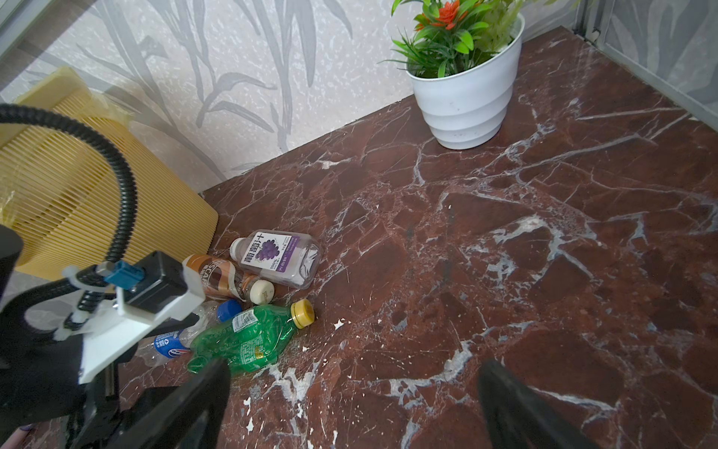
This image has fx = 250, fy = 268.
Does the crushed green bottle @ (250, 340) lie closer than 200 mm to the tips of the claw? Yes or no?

no

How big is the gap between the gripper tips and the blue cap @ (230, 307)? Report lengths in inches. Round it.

13 in

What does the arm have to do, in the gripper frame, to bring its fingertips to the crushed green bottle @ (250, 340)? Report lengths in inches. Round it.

5 in left, 7 in down and 6 in forward

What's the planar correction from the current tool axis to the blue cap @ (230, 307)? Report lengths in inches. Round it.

7 in left and 7 in down

